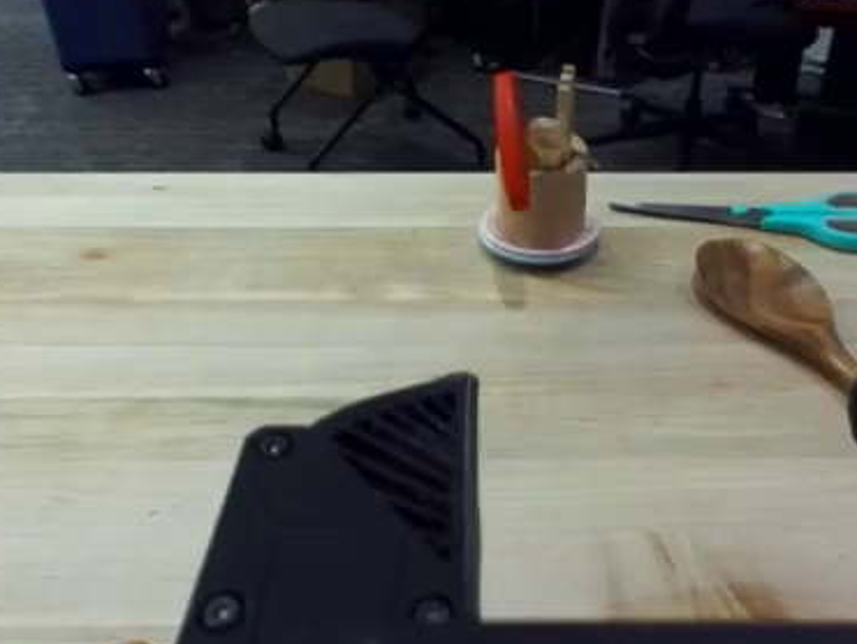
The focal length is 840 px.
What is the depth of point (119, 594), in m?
0.350
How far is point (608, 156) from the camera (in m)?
2.646
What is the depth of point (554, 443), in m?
0.421
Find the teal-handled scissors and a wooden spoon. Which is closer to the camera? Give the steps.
Teal-handled scissors: pixel (844, 218), depth ≈ 58.5 cm
Wooden spoon: pixel (756, 288), depth ≈ 50.0 cm
Comparison: 50.0 < 58.5
Answer: wooden spoon
